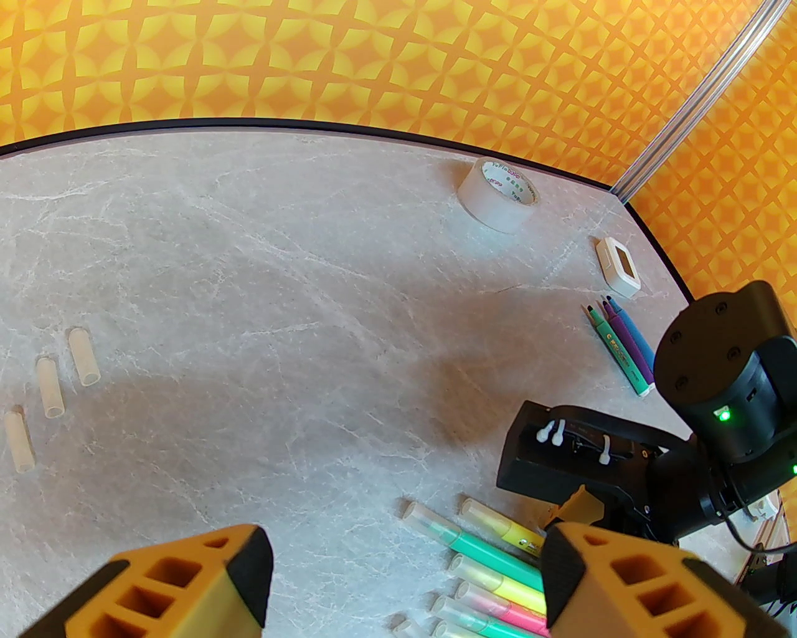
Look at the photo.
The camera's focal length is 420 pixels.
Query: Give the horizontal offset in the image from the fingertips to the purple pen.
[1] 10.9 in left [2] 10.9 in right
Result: 2
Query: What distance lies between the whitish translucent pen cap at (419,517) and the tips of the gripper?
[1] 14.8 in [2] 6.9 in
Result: 2
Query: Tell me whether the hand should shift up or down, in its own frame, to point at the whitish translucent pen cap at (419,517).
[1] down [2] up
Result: 1
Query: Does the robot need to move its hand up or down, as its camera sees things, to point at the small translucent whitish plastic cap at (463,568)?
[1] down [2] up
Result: 1
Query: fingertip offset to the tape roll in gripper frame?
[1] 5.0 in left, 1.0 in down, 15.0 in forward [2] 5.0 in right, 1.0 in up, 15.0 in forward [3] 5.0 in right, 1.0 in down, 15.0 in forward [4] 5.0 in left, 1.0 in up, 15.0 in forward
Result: 2
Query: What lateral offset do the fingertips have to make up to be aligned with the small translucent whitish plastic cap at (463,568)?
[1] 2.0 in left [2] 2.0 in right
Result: 2
